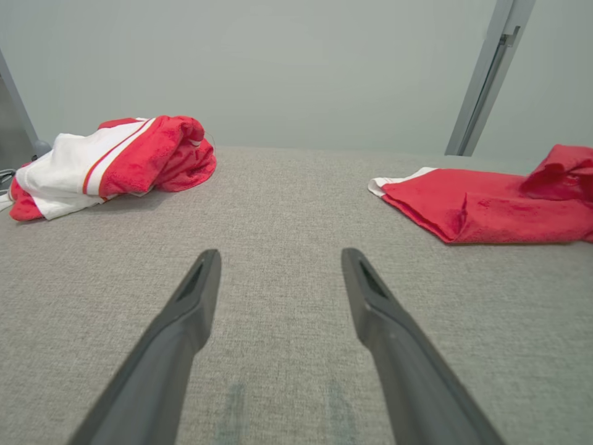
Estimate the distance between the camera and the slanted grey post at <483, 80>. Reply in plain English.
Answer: Measured from the camera, the slanted grey post at <483, 80> is 60.5 cm away.
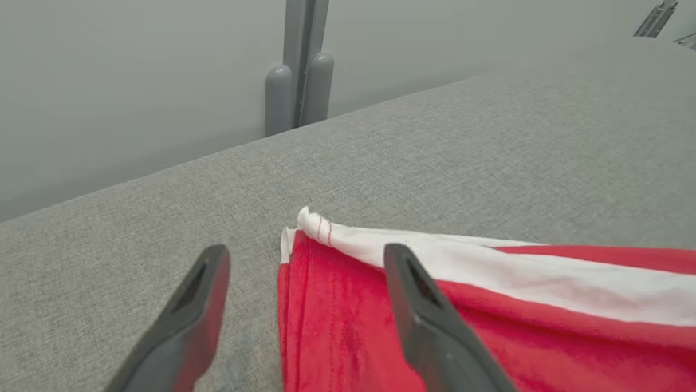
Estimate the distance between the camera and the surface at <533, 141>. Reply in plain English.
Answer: Measured from the camera, the surface at <533, 141> is 32.6 cm away.
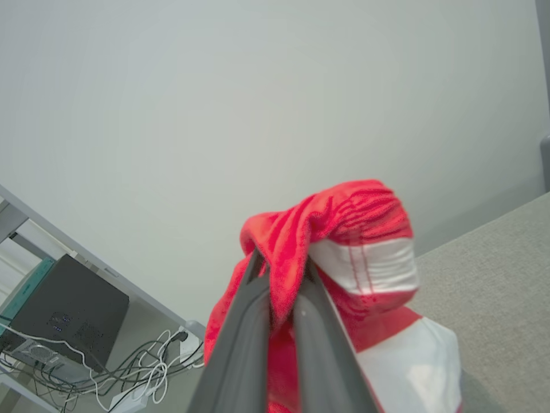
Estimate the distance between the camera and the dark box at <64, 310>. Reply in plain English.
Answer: Measured from the camera, the dark box at <64, 310> is 136.8 cm away.
